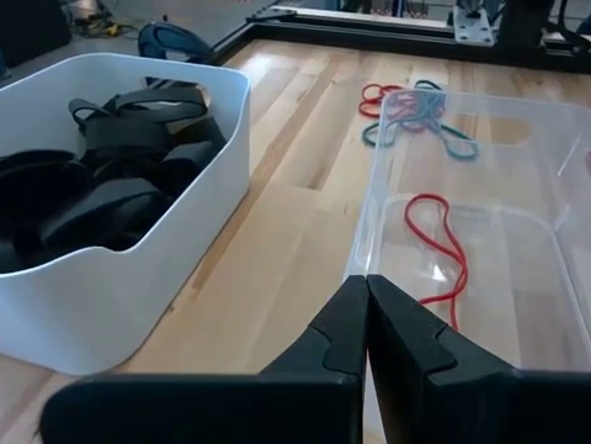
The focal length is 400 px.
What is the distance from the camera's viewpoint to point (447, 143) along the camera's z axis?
35.6 cm

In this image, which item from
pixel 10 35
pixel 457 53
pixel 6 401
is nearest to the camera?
pixel 6 401

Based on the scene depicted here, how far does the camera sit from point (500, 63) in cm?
50.0

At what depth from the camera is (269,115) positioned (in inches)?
15.82

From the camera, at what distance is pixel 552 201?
286mm

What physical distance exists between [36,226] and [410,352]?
0.660 feet

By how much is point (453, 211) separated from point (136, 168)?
21.3cm

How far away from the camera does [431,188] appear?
0.998ft

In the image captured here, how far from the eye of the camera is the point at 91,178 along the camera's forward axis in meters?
0.224

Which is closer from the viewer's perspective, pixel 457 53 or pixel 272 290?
pixel 272 290

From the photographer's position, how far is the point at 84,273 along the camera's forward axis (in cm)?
15.7

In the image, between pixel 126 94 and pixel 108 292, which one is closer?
pixel 108 292

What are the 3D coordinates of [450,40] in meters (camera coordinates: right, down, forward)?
(0.208, -0.245, 0.520)

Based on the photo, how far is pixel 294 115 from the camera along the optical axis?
0.401 meters

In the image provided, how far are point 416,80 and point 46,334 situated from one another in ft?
1.441

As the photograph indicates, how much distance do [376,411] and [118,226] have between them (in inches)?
6.03

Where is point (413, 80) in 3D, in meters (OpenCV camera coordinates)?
(0.141, -0.168, 0.465)
